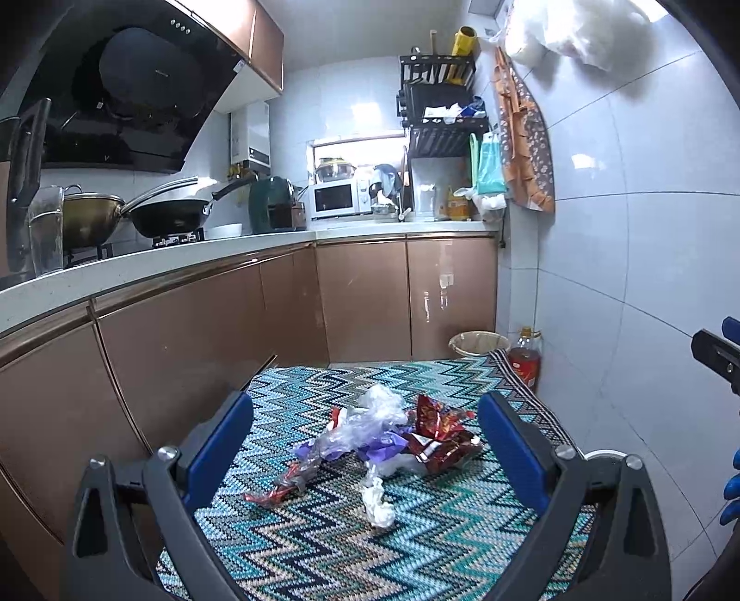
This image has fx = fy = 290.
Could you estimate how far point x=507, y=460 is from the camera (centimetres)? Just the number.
8.1
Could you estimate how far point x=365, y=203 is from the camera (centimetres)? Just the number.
178.9
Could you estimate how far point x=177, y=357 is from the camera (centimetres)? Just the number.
45.2
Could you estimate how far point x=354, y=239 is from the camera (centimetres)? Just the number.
136.1
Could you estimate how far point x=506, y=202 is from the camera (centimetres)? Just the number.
101.9
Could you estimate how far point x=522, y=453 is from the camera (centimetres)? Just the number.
7.2
